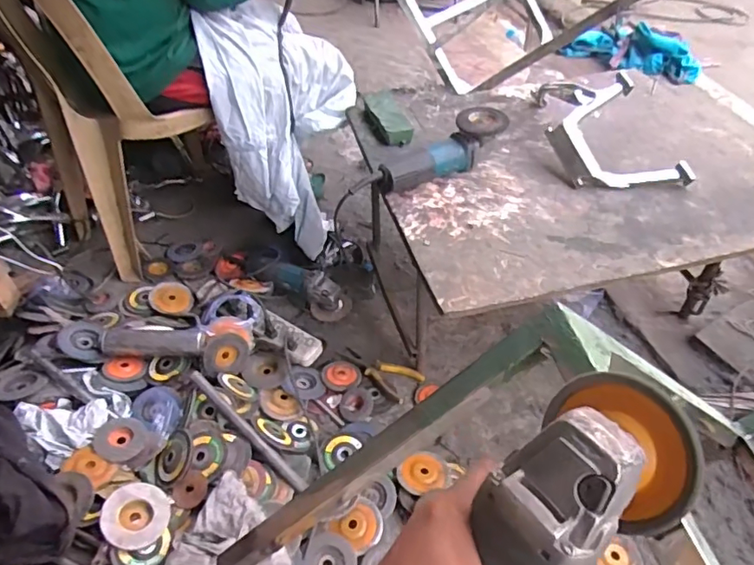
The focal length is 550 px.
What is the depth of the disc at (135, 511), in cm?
83.8
